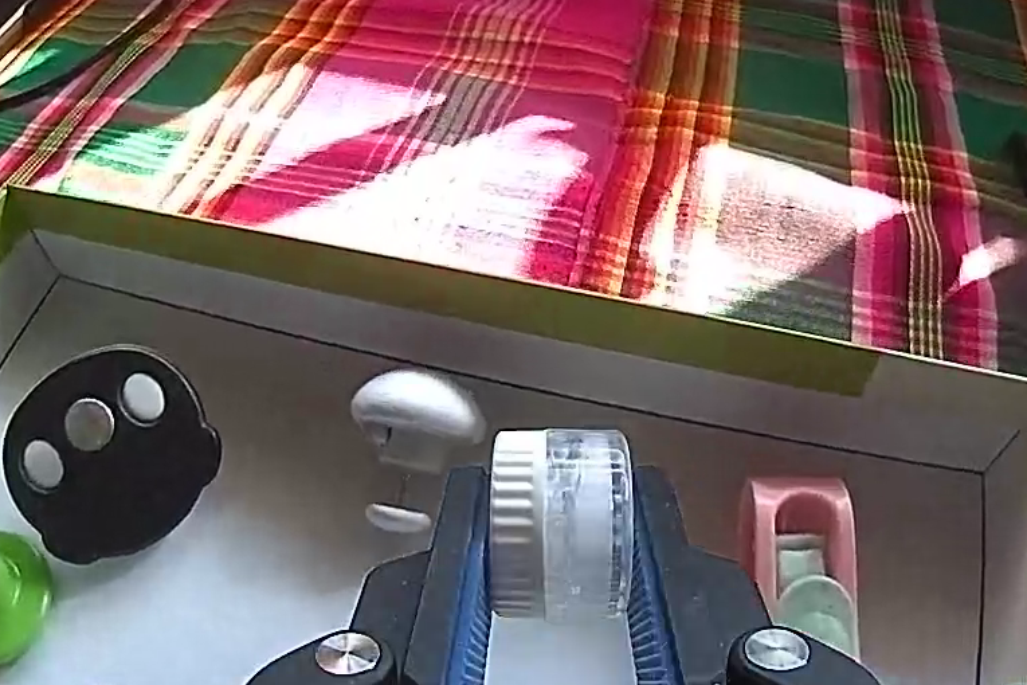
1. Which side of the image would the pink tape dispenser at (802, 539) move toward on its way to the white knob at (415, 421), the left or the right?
left
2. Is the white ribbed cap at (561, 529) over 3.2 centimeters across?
No
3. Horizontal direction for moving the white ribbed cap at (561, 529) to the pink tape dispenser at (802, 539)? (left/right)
right
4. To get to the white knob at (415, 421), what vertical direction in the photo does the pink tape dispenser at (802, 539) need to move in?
up
